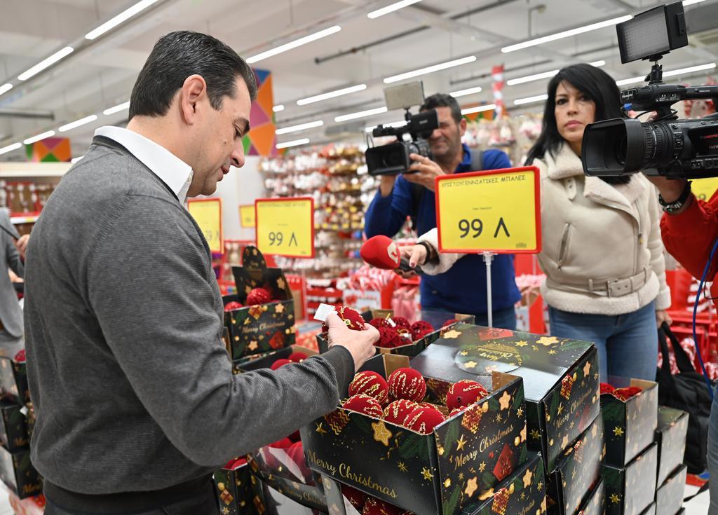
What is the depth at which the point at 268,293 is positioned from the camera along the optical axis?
2.07 meters

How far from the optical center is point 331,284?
7.02 metres

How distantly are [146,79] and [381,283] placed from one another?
3204 mm

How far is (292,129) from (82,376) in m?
15.4

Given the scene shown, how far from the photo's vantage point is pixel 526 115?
5.50m

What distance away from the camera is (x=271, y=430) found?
31.6 inches

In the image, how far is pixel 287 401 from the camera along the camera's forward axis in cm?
81

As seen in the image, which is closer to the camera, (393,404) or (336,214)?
(393,404)

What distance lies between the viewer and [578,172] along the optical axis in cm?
181

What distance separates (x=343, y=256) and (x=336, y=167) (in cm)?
129

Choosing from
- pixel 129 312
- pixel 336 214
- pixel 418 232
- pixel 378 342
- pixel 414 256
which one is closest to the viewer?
pixel 129 312

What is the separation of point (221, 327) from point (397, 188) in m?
1.58

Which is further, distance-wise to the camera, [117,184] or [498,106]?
[498,106]

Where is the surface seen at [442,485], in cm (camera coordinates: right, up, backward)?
(13, -35, -83)

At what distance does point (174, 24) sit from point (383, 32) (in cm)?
358

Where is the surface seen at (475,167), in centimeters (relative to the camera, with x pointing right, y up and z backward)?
(46, 36, -216)

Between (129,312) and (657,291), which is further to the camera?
(657,291)

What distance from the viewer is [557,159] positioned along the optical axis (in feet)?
6.07

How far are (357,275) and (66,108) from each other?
43.5 ft

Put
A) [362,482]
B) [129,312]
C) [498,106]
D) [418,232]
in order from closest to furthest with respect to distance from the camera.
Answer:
[129,312] < [362,482] < [418,232] < [498,106]

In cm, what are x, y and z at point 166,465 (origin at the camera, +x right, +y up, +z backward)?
(-31, -33, -87)

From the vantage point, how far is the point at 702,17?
17.0ft

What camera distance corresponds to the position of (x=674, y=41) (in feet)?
3.94
